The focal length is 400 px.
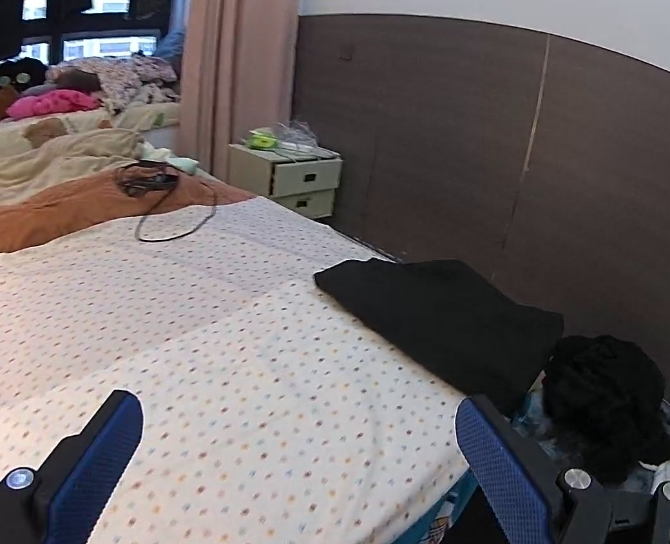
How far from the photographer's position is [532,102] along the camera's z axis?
1.25 meters

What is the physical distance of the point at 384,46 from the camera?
5.504 feet

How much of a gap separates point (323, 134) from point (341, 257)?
1.39 meters

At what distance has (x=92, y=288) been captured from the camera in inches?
24.77

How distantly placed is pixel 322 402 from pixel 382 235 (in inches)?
60.74

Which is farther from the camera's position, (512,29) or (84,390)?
(512,29)

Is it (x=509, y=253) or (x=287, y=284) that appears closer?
(x=287, y=284)

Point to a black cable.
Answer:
(151, 183)

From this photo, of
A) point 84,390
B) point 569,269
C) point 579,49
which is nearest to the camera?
point 84,390

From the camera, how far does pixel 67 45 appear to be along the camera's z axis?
5.605 feet

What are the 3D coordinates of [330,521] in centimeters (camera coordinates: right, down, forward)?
(0.1, 25.1, 34.2)

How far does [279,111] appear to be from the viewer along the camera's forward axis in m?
1.96

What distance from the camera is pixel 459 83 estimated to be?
4.816 feet

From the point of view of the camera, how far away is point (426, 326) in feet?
1.95

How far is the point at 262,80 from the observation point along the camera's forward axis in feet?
5.92

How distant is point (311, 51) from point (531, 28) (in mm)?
1265

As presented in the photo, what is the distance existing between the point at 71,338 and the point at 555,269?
1520 millimetres

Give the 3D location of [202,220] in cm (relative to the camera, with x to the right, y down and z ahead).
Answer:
(-33.2, -13.2, 95.1)
